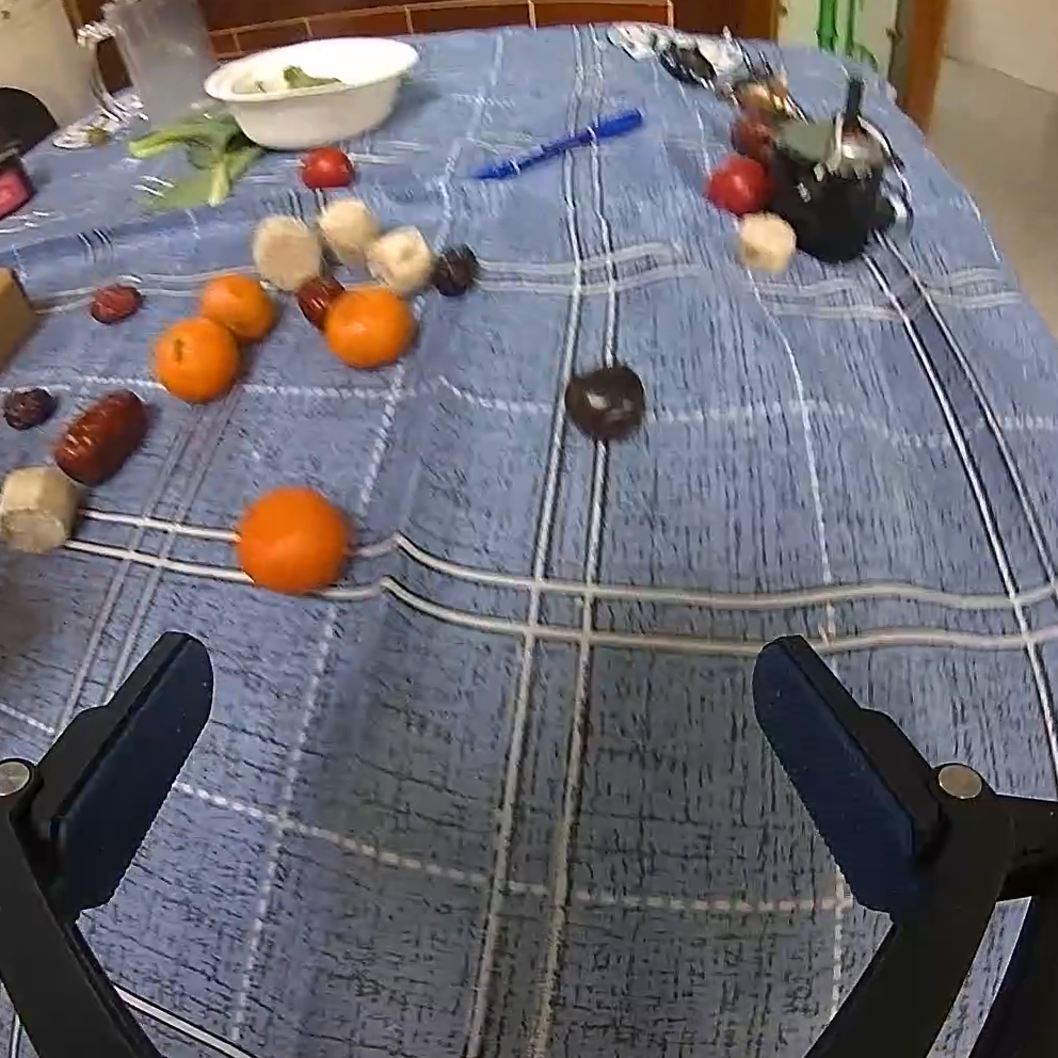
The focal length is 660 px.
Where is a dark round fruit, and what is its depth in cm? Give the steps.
Pixel: (605, 403)
Endpoints: (566, 409), (645, 399)
Apparent span = sqrt((645 - 566)^2 + (409 - 399)^2) = 80 px
Real span ≈ 2.7 cm
Depth = focal length * real span / apparent span = 660 * 2.7 / 80 = 22.3 cm
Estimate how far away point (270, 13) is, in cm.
92.2
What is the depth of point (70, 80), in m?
1.302
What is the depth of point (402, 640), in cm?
18.2
